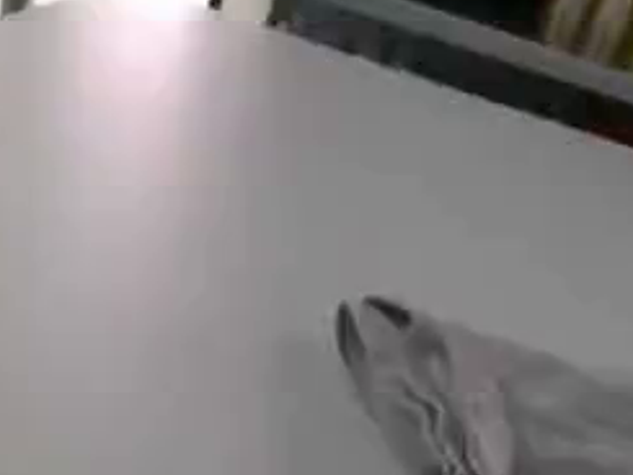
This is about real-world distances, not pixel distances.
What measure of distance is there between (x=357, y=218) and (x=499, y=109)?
0.907ft

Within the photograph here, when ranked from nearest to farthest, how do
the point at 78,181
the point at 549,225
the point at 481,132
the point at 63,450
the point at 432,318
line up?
the point at 63,450 < the point at 432,318 < the point at 78,181 < the point at 549,225 < the point at 481,132

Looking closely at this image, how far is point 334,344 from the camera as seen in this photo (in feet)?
0.959

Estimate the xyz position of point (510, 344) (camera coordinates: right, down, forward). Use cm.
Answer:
(7.2, 4.0, 30.6)

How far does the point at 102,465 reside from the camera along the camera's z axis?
217 millimetres

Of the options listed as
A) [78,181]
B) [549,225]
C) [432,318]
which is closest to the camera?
[432,318]

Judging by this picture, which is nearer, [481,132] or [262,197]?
[262,197]

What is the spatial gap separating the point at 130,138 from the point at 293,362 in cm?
17.7

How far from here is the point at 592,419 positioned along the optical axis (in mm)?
279

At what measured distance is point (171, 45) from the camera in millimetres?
561

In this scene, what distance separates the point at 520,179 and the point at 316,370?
265 mm

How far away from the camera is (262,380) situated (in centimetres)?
26.3

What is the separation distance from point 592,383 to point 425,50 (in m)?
1.312

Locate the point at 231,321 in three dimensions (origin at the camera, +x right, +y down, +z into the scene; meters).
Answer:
(-0.027, 0.028, 0.289)

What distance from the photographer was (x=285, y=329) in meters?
0.293

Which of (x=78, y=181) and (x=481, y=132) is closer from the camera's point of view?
(x=78, y=181)

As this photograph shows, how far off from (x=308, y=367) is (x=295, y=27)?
1.410 metres

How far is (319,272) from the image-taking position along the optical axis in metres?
0.335

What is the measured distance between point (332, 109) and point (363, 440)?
1.025ft

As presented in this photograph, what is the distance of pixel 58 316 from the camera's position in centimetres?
27.0

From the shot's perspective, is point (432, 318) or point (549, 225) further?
point (549, 225)

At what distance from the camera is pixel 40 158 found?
14.40 inches

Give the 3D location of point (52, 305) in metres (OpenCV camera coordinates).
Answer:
(-0.080, 0.022, 0.275)
